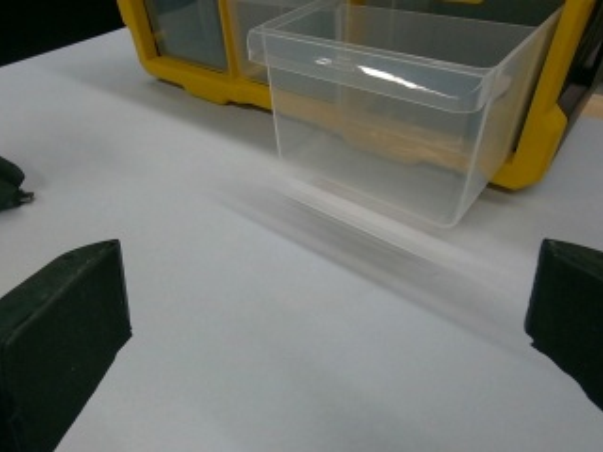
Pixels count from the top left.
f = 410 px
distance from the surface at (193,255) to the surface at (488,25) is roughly 194mm
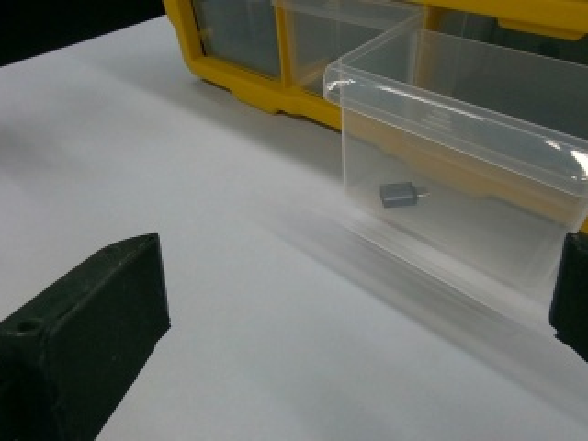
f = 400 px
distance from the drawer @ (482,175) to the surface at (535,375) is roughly 92mm
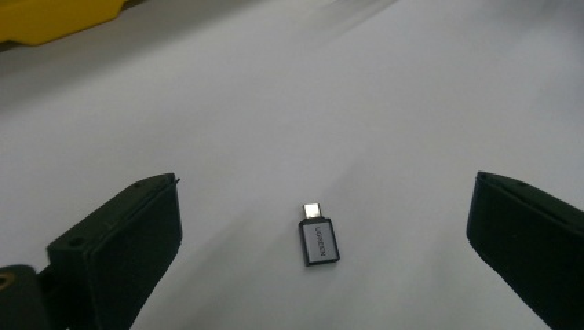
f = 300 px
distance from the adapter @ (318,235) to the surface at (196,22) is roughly 167mm
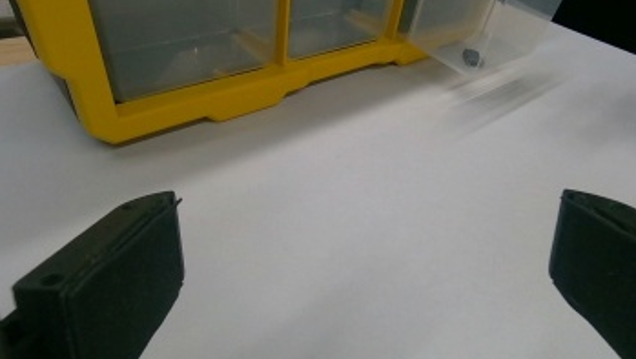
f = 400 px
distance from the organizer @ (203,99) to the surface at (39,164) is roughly 98mm
